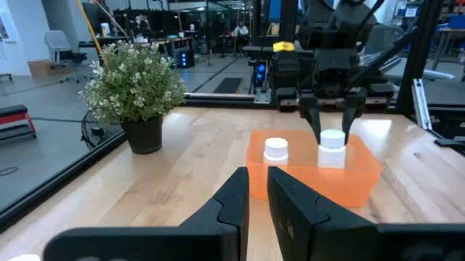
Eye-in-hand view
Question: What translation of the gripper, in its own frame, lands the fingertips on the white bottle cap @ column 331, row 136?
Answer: 133 mm right, 68 mm down, 230 mm forward.

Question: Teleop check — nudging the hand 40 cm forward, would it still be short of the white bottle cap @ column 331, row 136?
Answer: No

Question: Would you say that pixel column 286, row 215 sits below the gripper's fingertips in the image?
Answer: Yes.

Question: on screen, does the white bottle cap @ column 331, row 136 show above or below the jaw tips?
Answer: Above.

